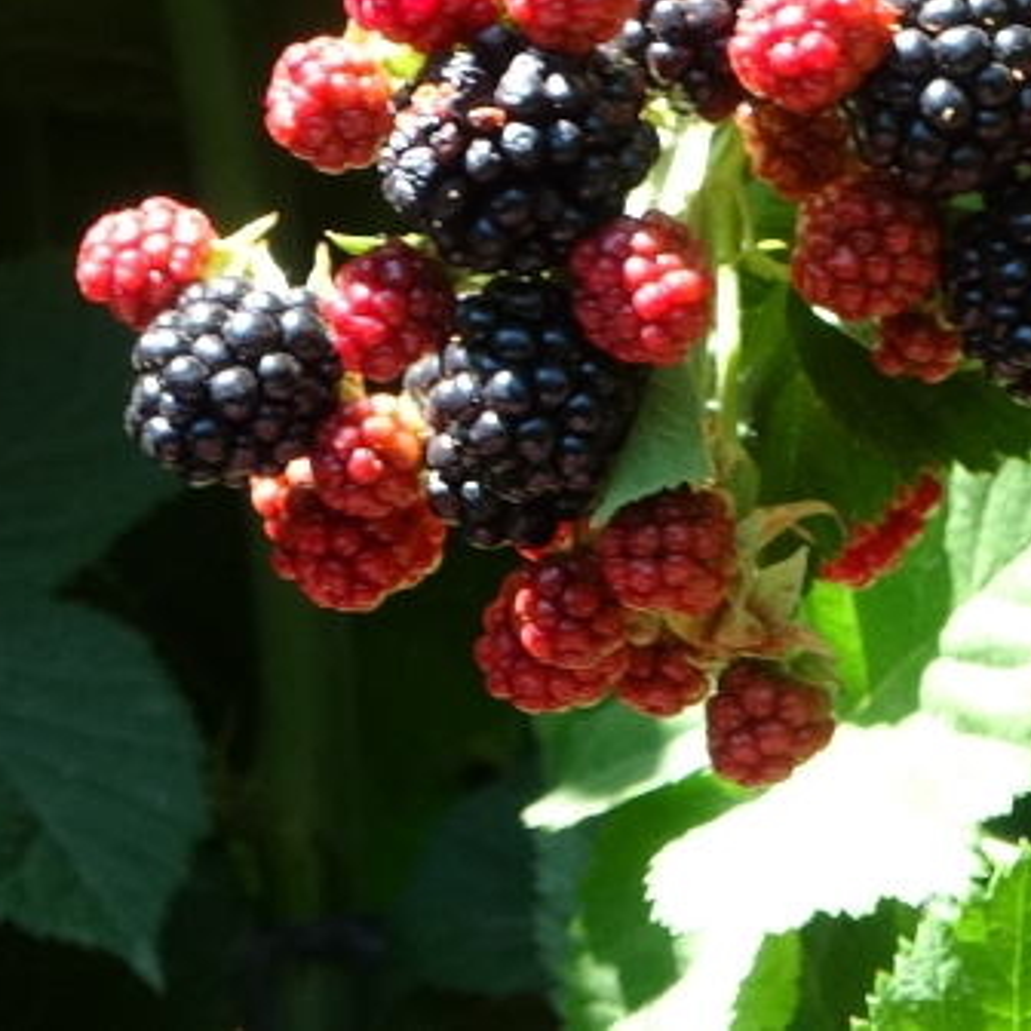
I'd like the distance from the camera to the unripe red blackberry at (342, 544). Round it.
12 inches, roughly.
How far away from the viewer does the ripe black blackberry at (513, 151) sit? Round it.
Somewhere near 11 inches.
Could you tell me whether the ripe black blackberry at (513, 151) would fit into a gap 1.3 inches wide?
Yes.
